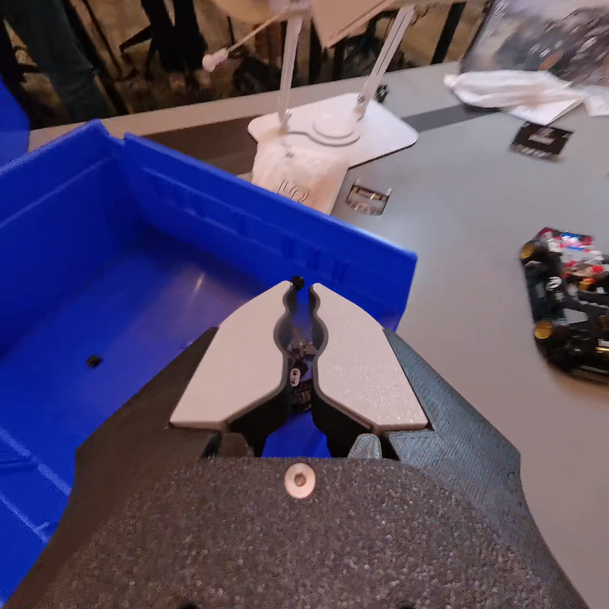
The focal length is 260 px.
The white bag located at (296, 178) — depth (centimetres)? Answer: Approx. 33.1 cm
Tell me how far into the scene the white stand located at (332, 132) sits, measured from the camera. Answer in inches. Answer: Approx. 14.9 in
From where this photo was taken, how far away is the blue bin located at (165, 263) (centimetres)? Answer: Approx. 26.7 cm
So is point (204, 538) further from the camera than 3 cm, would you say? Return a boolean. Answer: True
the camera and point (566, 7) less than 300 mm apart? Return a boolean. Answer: False
